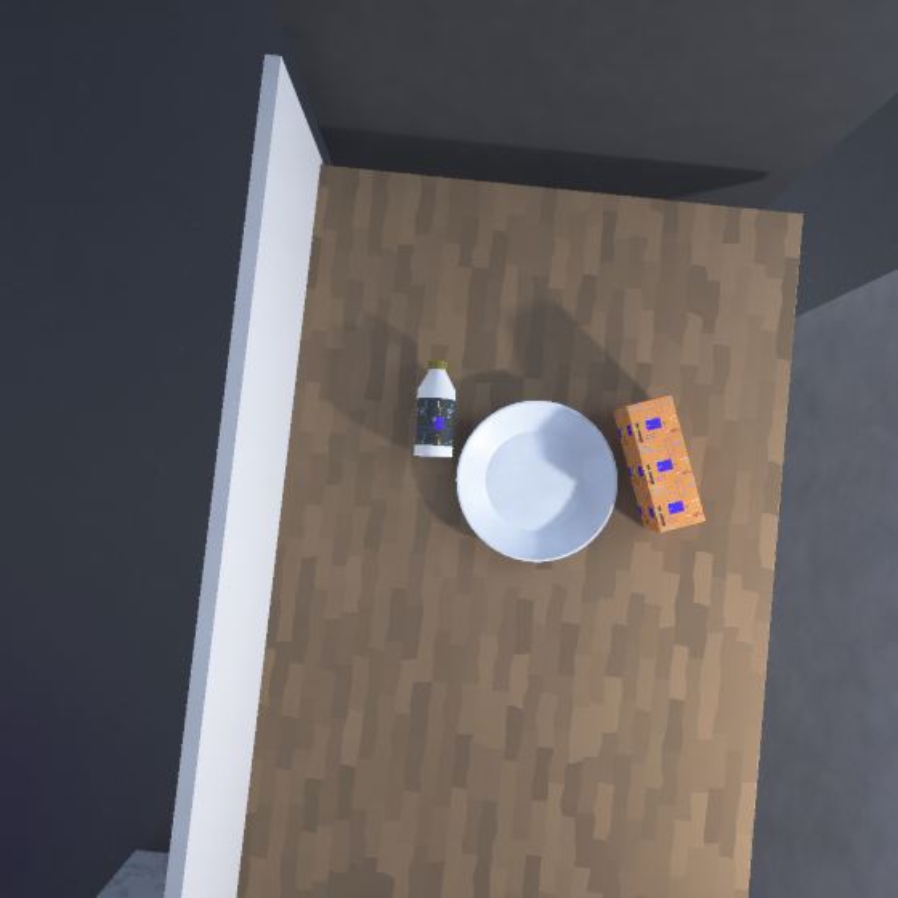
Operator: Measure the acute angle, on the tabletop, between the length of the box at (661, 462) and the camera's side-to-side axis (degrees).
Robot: 76°
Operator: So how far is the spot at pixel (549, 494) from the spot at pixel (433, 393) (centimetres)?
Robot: 24cm
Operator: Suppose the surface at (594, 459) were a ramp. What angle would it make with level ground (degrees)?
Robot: 31°
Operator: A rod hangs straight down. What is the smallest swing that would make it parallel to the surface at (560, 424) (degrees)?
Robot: 59°
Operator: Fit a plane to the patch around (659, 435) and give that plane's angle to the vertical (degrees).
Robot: 90°
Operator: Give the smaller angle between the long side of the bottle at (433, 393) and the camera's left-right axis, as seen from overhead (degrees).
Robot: 87°
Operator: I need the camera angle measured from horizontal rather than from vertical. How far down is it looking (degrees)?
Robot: 87°
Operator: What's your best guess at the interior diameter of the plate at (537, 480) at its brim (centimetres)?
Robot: 24cm
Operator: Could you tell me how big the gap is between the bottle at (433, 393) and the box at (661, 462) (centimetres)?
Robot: 25cm
